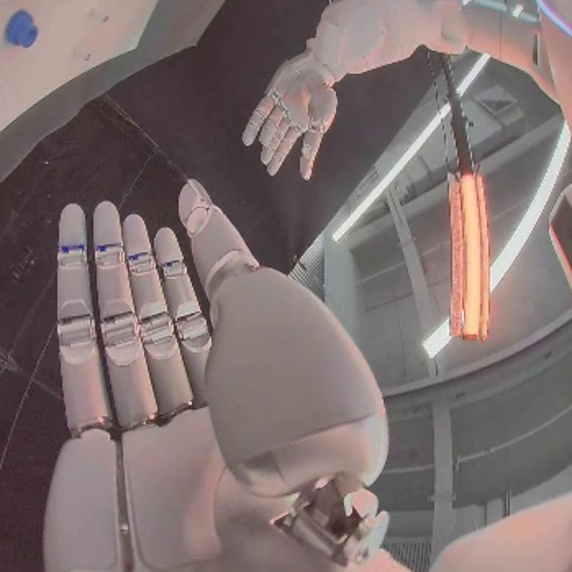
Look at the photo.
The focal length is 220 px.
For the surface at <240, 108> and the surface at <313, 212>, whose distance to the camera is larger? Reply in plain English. It would be the surface at <313, 212>.
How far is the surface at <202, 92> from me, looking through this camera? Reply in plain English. Looks like 0.7 m.
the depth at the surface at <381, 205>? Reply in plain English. Estimated at 3.0 m.
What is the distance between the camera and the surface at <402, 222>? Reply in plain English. Approximately 2.5 m.
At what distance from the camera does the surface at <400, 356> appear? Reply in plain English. Looks like 2.5 m.
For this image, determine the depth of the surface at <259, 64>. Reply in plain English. 0.7 m, roughly.
